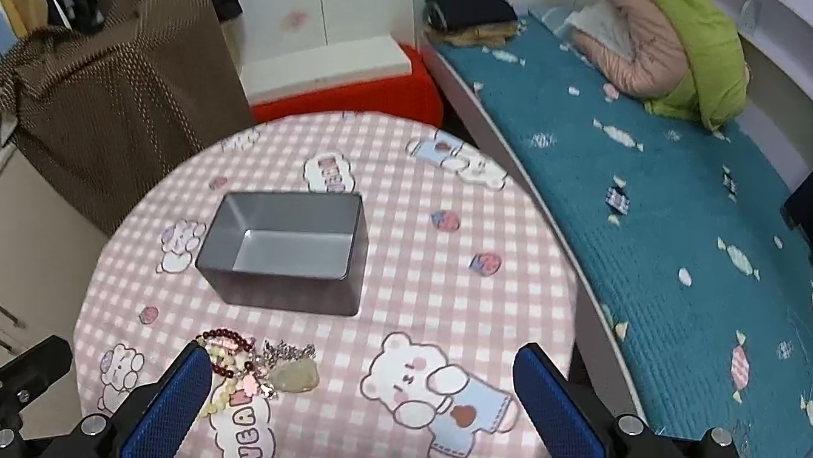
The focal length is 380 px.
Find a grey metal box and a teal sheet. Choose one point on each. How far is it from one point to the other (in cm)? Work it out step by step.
Grey metal box: at (276, 250), depth ≈ 39.7 cm
Teal sheet: at (681, 248), depth ≈ 63.0 cm
Difference in the image plane ≈ 82.8 cm
Depth difference = 63.0 − 39.7 = 23.3 cm
Straight-line distance = √(difference in the image plane² + depth difference²) = √(82.8² + 23.3²) = 86.0 cm
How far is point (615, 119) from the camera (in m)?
0.911
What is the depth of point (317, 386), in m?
0.306
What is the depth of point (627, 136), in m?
0.864
